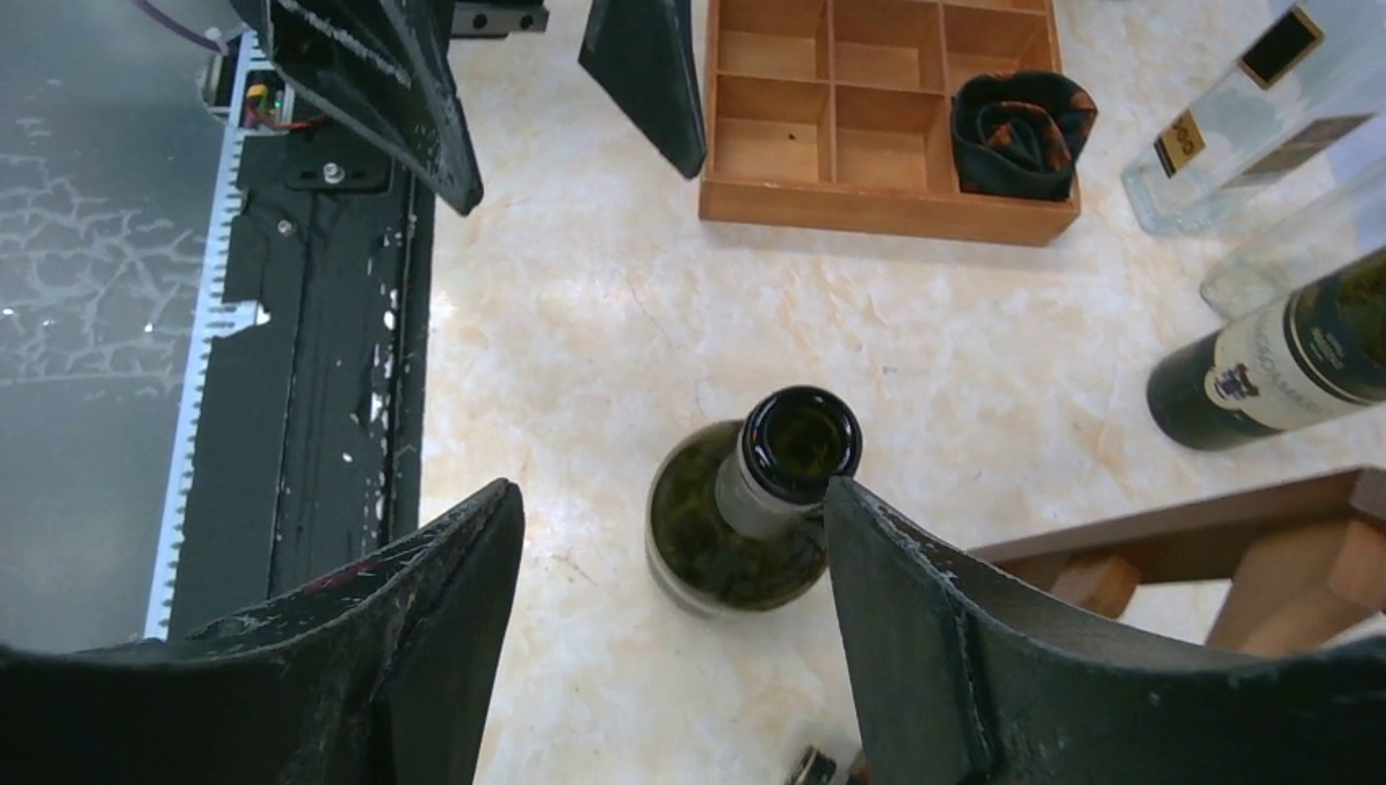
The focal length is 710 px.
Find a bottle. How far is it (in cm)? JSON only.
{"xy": [1282, 372], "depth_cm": 38.6}
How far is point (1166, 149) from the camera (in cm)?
49.8
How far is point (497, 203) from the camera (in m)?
0.505
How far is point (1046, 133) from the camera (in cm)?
47.8
